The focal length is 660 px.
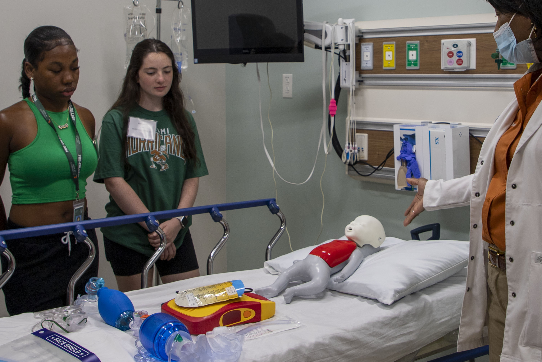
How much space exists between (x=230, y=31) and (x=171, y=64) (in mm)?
589

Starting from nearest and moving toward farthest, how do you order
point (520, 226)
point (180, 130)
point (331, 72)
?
1. point (520, 226)
2. point (180, 130)
3. point (331, 72)

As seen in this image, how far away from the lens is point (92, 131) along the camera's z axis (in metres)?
2.82

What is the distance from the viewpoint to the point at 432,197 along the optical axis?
1.93 meters

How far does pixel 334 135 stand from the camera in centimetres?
341

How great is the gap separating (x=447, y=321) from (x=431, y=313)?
0.25 ft

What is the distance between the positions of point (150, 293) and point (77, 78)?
38.7 inches

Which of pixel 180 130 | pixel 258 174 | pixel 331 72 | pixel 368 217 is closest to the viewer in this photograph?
pixel 368 217

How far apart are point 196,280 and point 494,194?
100 centimetres

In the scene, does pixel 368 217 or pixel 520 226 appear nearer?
pixel 520 226

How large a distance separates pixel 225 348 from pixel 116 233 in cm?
124

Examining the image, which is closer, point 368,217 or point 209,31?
point 368,217

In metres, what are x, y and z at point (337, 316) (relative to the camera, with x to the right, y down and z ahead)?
(0.19, 0.38, 1.89)

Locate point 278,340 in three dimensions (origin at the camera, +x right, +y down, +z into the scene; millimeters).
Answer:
(20, 412, 1707)

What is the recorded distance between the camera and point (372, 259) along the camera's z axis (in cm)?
222

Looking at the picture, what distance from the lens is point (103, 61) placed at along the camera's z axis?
3.59 meters

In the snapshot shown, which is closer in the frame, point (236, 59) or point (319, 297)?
point (319, 297)

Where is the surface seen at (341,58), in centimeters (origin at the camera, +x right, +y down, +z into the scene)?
(34, -59, 331)

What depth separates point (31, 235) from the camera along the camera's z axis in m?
1.91

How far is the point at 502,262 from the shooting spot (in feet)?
5.30

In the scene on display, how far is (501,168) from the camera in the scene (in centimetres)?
163

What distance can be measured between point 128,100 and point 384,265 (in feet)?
4.40

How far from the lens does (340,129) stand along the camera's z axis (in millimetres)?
3483
